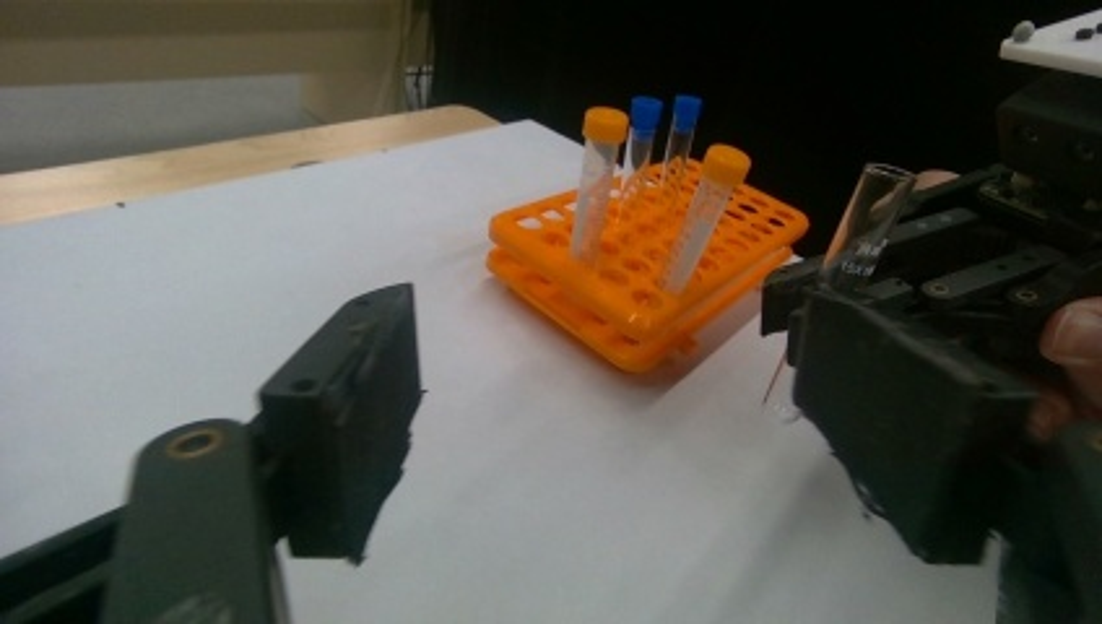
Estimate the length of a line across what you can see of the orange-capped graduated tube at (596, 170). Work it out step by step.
Actual size ~ 8.0 cm
Endpoints: (578, 259), (609, 108)
Size in the image = sqrt((609 - 578)**2 + (259 - 108)**2) = 154 px
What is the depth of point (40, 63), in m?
1.177
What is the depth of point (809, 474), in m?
0.293
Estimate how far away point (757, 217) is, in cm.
41.9
